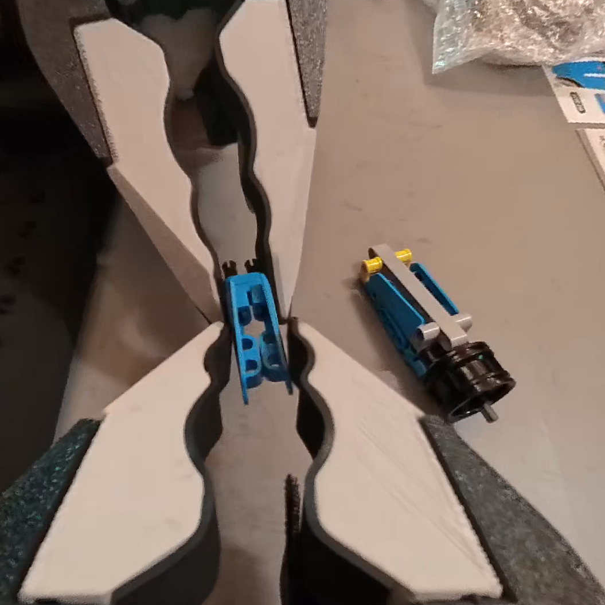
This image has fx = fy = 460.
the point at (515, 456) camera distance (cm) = 19.7
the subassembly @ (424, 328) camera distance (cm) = 20.0
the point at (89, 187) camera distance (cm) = 24.5
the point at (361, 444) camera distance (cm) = 8.6
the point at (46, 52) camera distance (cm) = 14.6
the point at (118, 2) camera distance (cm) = 16.0
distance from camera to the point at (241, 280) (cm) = 15.4
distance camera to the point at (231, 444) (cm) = 18.7
